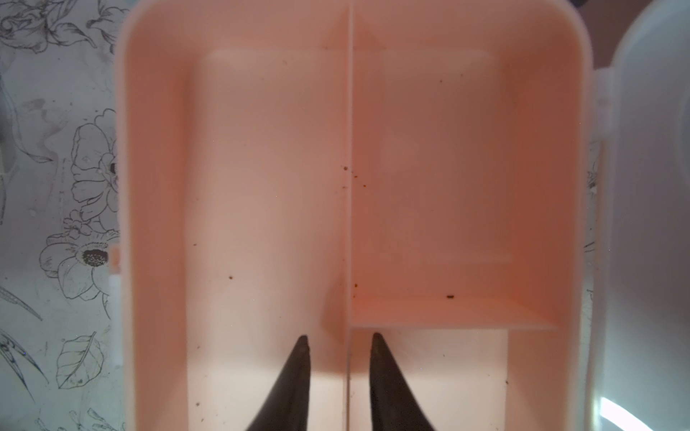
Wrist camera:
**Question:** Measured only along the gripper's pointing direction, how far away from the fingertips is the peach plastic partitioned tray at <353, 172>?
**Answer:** It's 0.039 m.

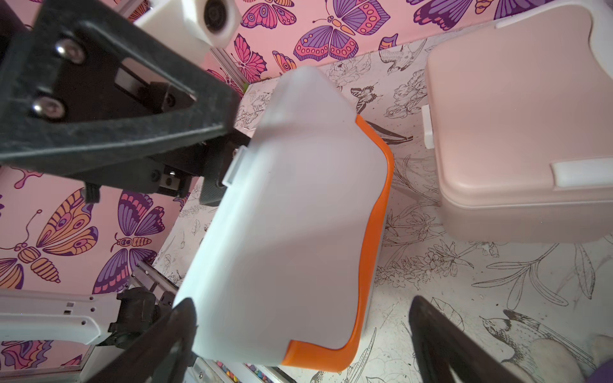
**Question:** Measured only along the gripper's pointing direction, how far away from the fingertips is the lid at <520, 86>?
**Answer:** It's 0.167 m.

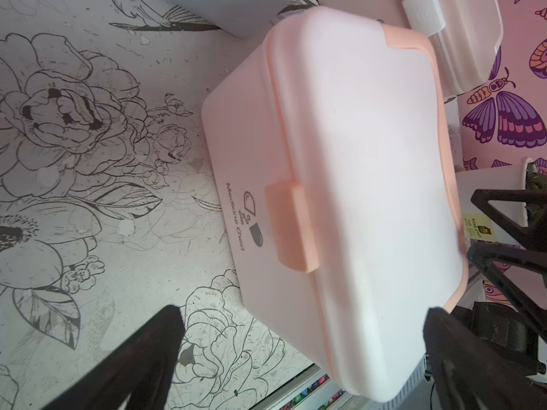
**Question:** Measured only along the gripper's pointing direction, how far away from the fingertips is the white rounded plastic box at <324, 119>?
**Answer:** It's 0.063 m.

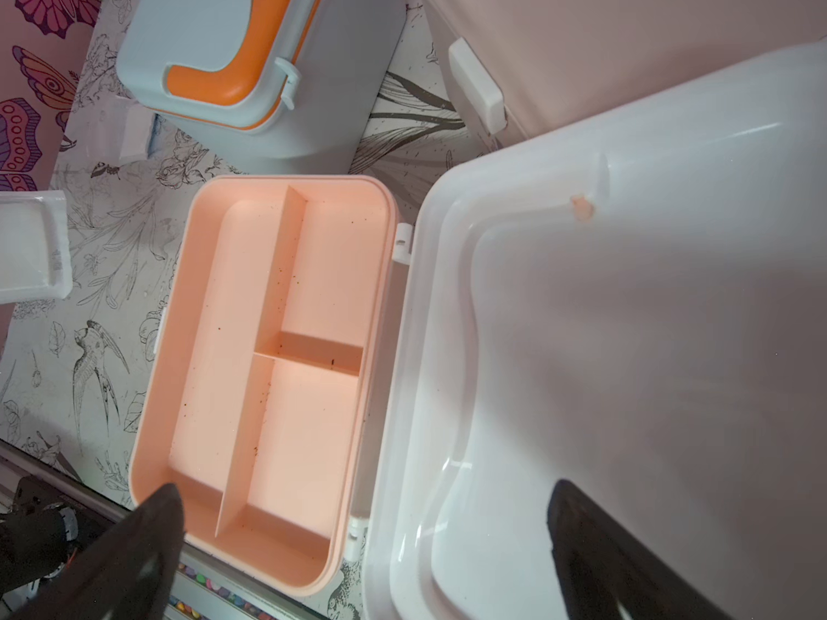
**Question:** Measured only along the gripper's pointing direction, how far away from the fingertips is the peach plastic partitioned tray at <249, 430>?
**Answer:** It's 0.109 m.

